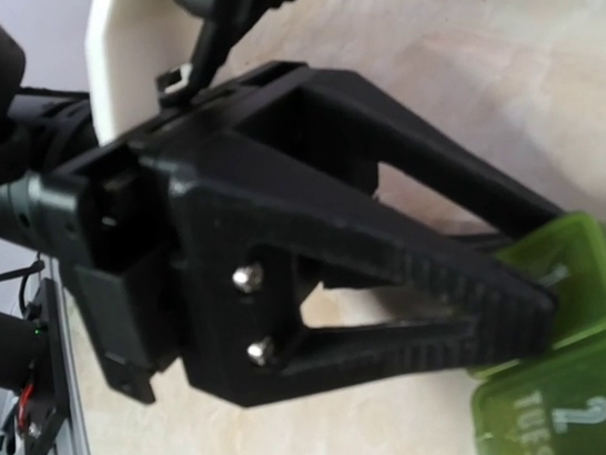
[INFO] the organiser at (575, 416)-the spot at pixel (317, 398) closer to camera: organiser at (575, 416)
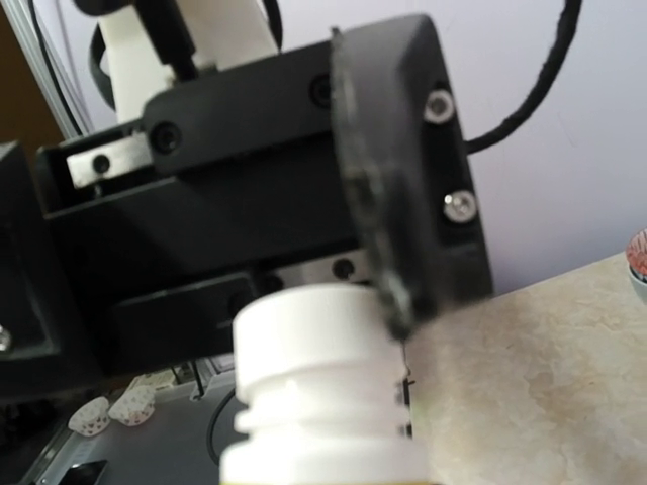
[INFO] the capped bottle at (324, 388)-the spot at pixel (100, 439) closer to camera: capped bottle at (324, 388)
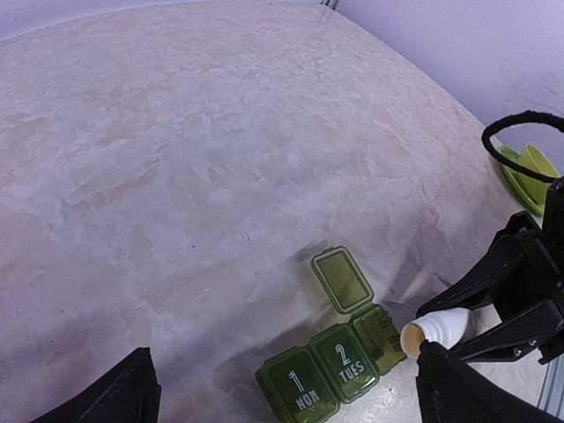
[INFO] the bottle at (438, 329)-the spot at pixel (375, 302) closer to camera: bottle at (438, 329)
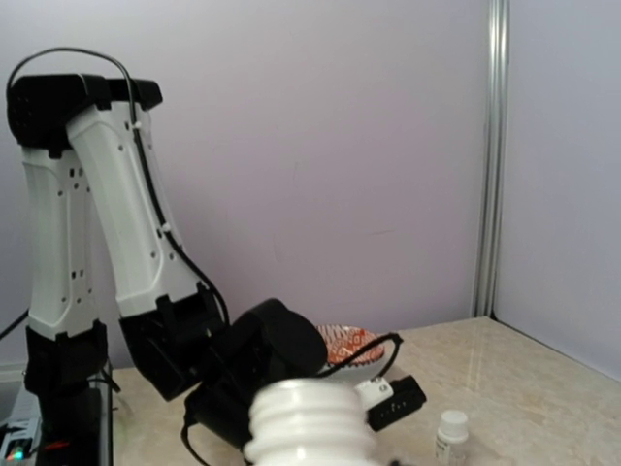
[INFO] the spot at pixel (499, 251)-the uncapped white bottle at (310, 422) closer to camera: uncapped white bottle at (310, 422)
